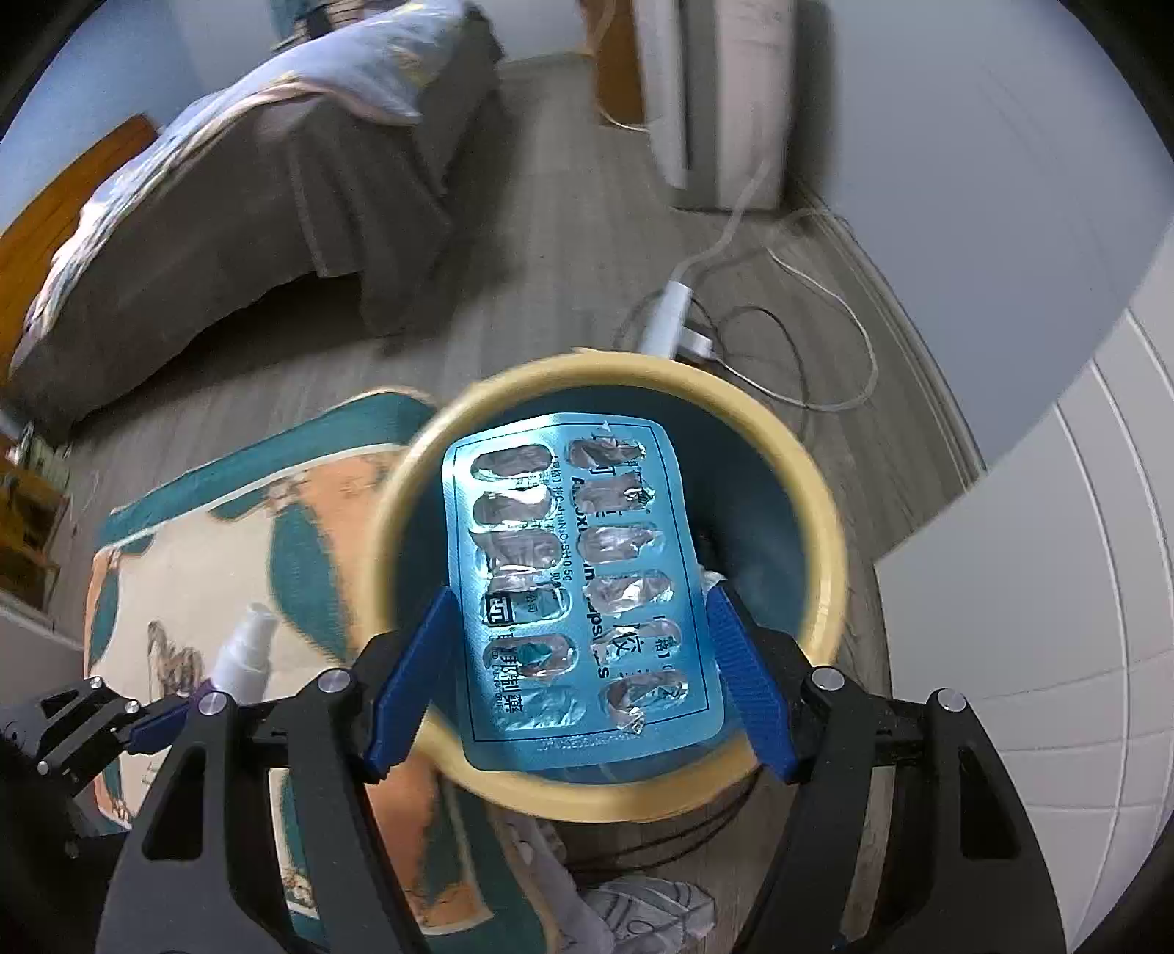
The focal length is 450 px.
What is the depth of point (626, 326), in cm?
64.6
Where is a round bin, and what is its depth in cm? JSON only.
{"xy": [756, 494], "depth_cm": 26.4}
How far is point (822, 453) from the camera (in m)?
0.510
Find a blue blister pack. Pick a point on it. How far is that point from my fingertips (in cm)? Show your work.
Where the fingertips would meet: at (584, 604), depth ≈ 12.9 cm
Blue blister pack: at (572, 561), depth ≈ 11.5 cm
Ahead = object depth - fingertip depth = 11.5 - 12.9 = -1.4 cm
Right of the fingertips ≈ -0.3 cm
Down from the fingertips ≈ -1.6 cm
Distance = √(ahead² + right² + down²) = √((-1.4)² + (-0.3)² + (-1.6)²) = 2.1 cm
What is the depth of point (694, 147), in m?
0.667
